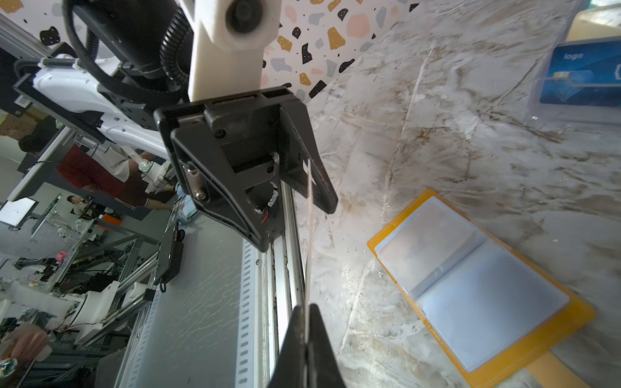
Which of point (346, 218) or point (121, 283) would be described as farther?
point (121, 283)

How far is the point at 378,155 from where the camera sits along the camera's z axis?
1.168ft

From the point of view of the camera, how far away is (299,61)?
600 millimetres

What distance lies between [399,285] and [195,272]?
1.597ft

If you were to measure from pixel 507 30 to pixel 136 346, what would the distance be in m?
0.950

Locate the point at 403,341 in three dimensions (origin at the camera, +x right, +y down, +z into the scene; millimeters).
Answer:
(99, 143, 222)

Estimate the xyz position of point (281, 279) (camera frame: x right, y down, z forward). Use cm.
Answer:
(-4.1, 13.5, 35.8)

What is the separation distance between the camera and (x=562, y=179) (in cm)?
20.5

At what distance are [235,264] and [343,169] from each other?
282 millimetres

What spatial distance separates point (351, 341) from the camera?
252mm

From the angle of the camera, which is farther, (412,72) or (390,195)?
(412,72)

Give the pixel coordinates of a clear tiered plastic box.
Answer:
(578,77)

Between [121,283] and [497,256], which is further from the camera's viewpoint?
[121,283]

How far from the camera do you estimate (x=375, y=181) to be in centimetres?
33.7

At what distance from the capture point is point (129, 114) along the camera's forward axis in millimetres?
232

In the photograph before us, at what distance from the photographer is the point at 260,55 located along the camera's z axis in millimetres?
150

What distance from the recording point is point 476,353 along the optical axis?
182 mm

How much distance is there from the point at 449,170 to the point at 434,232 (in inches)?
3.34
